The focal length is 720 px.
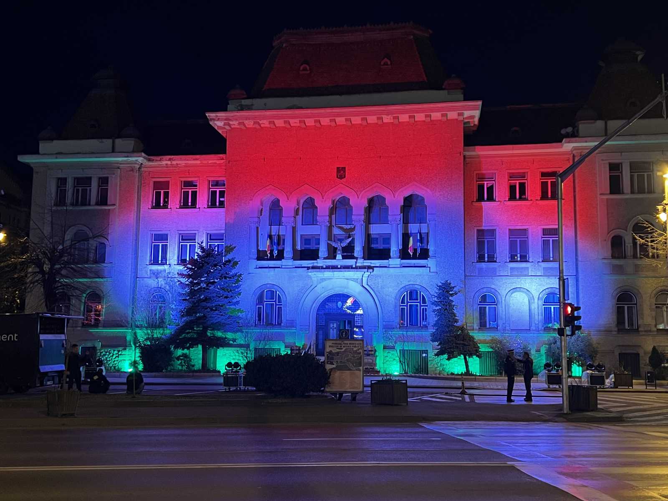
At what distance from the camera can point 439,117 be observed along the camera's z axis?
136 ft

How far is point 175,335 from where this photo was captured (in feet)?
127

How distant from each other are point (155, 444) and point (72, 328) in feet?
104

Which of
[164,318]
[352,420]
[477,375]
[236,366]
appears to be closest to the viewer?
[352,420]

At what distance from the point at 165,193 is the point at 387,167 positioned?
47.4ft

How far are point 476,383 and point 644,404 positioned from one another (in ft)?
34.0

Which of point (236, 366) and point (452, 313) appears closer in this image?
point (236, 366)

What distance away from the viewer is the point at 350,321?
4166cm

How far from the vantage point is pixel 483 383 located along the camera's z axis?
3438 cm

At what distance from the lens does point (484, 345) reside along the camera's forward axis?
40.7 m

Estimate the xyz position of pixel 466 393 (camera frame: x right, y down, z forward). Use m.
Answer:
(5.55, 5.95, 29.88)

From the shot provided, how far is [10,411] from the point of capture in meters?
21.5

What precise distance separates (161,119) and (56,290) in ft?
65.8

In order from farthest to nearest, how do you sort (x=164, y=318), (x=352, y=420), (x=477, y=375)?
(x=164, y=318)
(x=477, y=375)
(x=352, y=420)

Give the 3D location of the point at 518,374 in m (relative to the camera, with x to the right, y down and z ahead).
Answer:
(9.61, 6.44, 37.22)

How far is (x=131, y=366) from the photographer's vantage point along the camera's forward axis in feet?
136

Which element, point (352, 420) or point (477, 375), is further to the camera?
point (477, 375)

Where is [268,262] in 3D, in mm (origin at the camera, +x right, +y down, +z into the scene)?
(-3858, 723, 42000)

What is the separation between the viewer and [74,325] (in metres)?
43.9

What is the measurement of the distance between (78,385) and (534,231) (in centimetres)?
2735

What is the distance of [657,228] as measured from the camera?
40.1 metres

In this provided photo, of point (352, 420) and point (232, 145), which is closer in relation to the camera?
point (352, 420)

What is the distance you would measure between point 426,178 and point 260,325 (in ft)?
42.3
